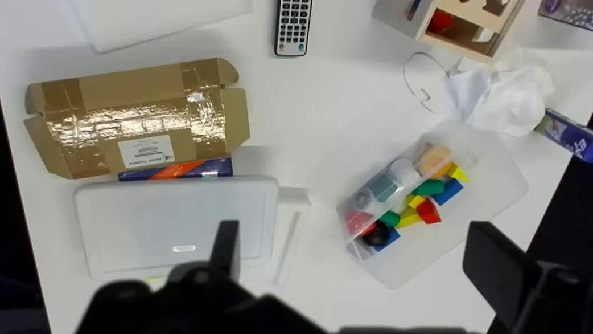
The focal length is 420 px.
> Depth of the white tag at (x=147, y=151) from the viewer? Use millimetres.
around 652 millimetres
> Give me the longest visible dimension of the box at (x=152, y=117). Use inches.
around 12.3 inches
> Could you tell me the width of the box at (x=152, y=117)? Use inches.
around 6.0 inches
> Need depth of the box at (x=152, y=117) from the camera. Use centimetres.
around 61.6 centimetres
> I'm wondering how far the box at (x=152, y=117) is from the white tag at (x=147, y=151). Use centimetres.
around 6.2 centimetres
